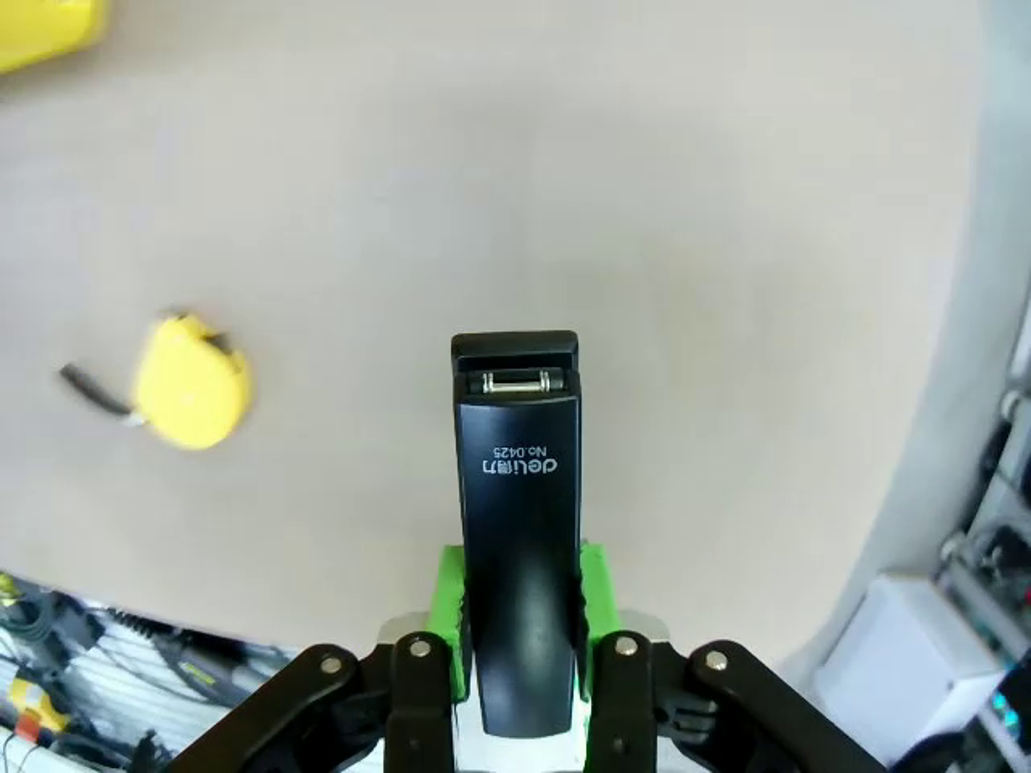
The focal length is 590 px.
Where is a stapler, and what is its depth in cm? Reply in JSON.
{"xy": [517, 522], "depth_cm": 12.0}
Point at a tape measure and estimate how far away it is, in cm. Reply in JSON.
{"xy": [192, 382], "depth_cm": 25.6}
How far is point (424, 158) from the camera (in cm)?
24.0
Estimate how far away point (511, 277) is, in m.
0.264
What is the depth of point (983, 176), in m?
1.089
